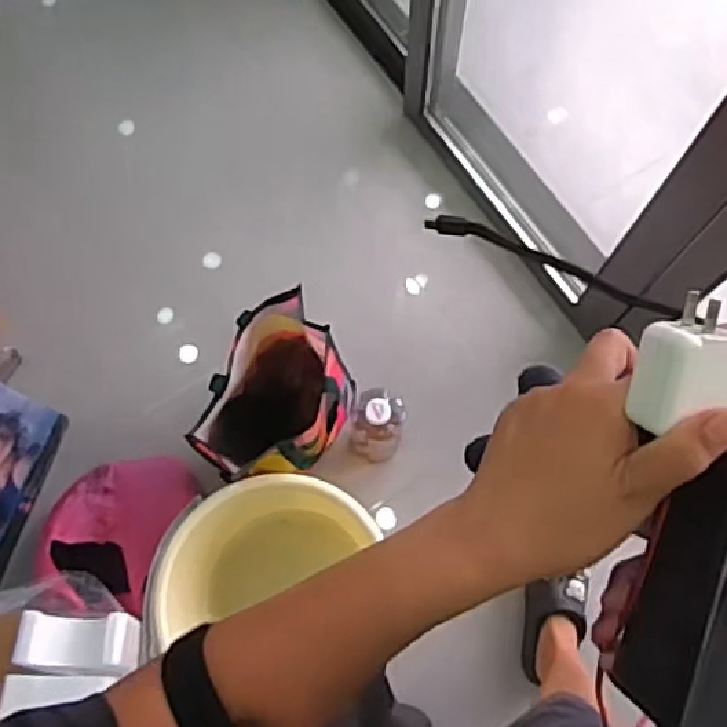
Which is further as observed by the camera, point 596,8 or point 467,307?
point 596,8

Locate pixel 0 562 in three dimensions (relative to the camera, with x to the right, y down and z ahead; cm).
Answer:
(-66.2, 36.3, 151.7)

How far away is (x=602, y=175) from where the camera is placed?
5.796ft

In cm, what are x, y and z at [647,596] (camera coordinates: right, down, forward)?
(13.4, 11.0, 38.6)

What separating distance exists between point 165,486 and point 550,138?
42.77 inches

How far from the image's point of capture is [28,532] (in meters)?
1.56

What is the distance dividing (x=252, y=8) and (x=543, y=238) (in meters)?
0.90

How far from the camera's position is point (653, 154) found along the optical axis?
5.881 ft

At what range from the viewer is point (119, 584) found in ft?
4.19

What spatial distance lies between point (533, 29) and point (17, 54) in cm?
117.4

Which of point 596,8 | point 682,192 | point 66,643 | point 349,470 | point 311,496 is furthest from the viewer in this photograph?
point 596,8

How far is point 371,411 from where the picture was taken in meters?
1.29

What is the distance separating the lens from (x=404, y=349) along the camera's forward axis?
1.58 m

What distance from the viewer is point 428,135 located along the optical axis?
1.75m

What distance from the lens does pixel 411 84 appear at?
5.425 feet

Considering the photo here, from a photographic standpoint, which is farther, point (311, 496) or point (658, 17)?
point (658, 17)

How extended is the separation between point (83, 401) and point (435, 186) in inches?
33.81

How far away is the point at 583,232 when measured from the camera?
1.67 m

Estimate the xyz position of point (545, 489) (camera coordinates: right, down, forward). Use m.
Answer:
(0.084, 0.058, 0.374)

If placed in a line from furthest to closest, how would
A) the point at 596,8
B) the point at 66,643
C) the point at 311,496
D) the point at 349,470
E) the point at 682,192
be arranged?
the point at 596,8, the point at 349,470, the point at 311,496, the point at 66,643, the point at 682,192

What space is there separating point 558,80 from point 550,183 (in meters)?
0.27

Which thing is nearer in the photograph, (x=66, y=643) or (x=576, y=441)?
(x=576, y=441)

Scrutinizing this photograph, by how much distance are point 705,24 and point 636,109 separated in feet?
0.99
